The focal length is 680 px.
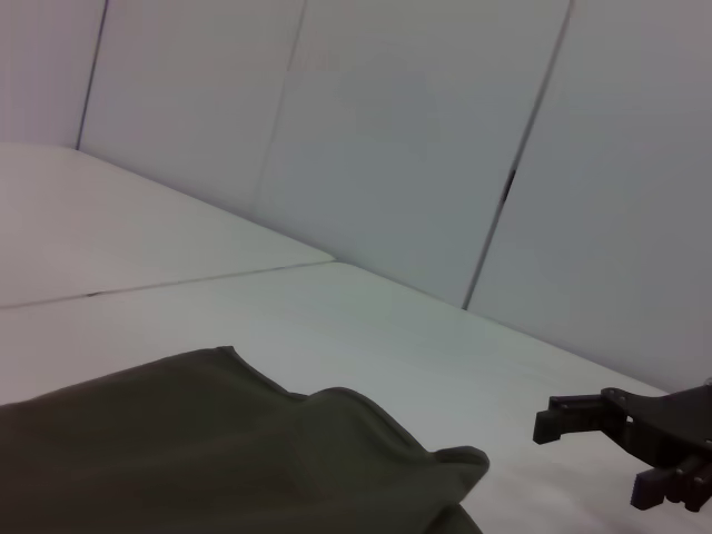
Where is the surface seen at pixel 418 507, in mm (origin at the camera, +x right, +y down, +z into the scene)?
(40, 134, 383)

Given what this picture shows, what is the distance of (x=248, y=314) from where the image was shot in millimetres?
640

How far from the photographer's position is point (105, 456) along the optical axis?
354mm

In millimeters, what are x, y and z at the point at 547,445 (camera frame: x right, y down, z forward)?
(159, 140, 545)

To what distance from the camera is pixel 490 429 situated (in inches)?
21.39

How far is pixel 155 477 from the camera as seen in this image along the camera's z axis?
0.35 m

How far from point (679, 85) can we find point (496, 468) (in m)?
0.52

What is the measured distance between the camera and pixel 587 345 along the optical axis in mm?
842

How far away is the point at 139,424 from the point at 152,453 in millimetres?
29

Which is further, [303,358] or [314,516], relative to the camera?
[303,358]

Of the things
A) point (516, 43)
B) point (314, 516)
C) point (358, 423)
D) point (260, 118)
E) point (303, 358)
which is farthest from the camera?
point (260, 118)

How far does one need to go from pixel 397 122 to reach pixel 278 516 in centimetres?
66.4

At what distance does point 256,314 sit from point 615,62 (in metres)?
0.50

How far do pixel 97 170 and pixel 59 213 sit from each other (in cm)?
31.4

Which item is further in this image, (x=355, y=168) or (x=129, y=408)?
(x=355, y=168)

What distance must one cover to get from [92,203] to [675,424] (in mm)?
725

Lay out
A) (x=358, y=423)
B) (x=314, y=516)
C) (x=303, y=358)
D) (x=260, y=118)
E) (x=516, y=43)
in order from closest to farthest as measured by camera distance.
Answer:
(x=314, y=516)
(x=358, y=423)
(x=303, y=358)
(x=516, y=43)
(x=260, y=118)

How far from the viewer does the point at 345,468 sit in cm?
40.6

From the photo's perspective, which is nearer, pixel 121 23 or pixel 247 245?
pixel 247 245

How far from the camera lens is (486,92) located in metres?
0.86

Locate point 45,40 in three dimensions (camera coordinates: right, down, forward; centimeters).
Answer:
(-46.9, -35.6, 105.9)

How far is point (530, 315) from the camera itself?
867 mm

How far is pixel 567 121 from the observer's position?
817mm
